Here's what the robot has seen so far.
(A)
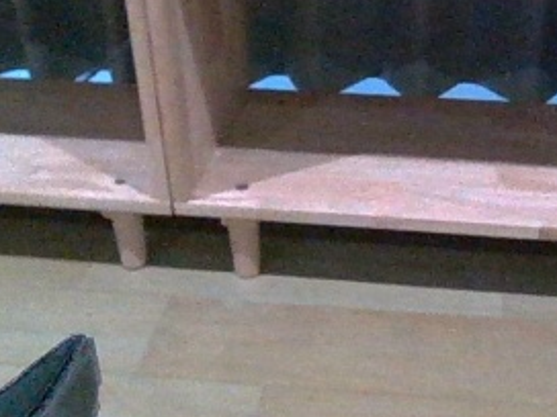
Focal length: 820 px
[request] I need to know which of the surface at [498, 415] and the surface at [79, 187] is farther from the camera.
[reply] surface at [79, 187]
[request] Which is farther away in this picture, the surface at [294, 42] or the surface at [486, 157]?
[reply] surface at [294, 42]
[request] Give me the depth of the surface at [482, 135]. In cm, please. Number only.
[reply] 99.5
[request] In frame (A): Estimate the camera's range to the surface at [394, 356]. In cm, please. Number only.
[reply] 84.5
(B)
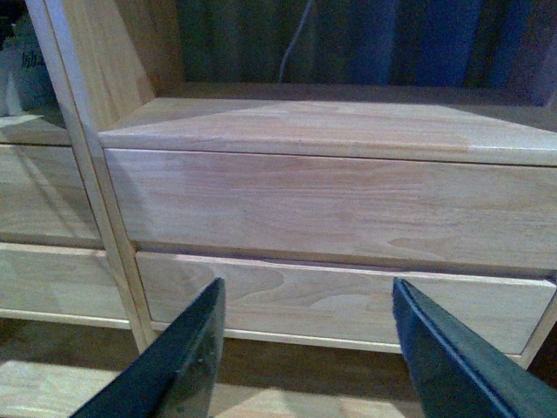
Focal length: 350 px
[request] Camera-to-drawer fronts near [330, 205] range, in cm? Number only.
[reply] 39.4
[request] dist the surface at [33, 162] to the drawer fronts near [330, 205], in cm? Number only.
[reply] 36.1
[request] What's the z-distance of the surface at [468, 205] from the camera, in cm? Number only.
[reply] 37.5
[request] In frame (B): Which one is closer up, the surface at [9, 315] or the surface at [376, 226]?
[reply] surface at [376, 226]
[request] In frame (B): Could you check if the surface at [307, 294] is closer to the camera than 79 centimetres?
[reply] Yes.
